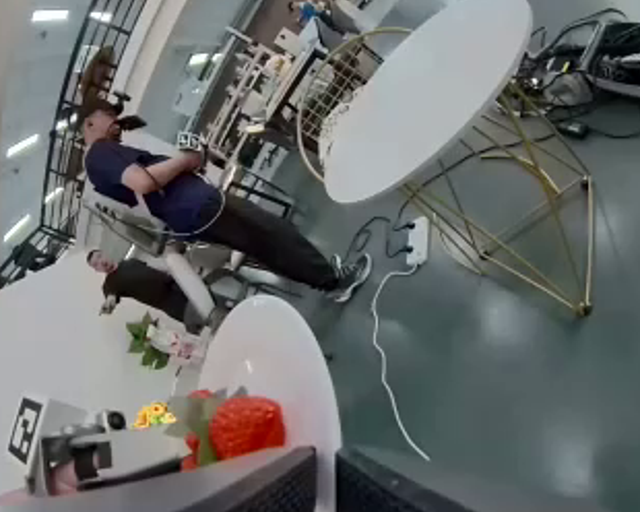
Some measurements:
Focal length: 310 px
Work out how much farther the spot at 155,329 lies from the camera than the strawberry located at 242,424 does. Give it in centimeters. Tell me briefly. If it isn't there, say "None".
Roughly 105.2 cm.

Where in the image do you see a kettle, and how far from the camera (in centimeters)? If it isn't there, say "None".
None

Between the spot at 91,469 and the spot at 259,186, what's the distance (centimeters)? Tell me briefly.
approx 387.5 cm

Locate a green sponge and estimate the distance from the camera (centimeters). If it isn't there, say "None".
None

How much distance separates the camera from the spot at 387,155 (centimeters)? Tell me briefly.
About 48.7 cm.

